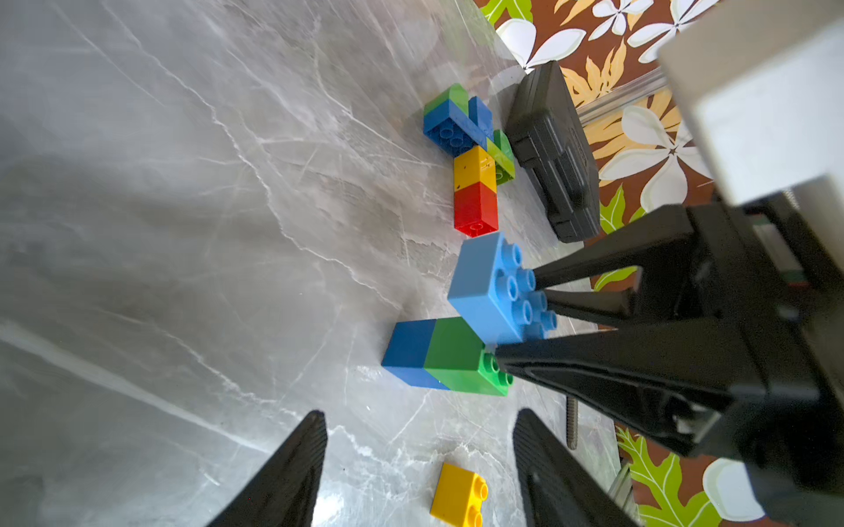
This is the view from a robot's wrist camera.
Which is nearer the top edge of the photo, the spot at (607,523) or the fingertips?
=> The fingertips
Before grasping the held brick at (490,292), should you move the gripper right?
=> Yes
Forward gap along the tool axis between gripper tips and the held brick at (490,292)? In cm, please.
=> Roughly 3.2 cm
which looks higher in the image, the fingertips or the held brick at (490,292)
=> The held brick at (490,292)
